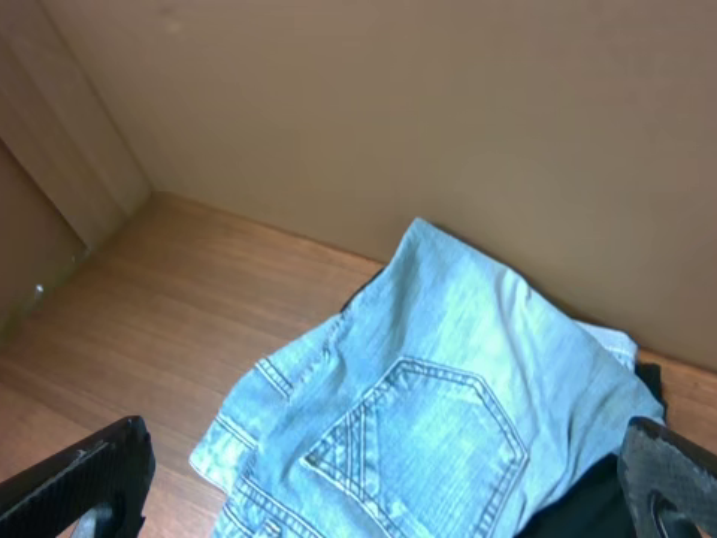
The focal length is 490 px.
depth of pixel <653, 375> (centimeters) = 39.2
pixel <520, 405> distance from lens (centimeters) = 34.9
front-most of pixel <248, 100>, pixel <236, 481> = pixel <236, 481>
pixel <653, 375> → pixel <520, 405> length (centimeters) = 13.8
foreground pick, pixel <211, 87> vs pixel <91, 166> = pixel <211, 87>
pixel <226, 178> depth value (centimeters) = 55.7
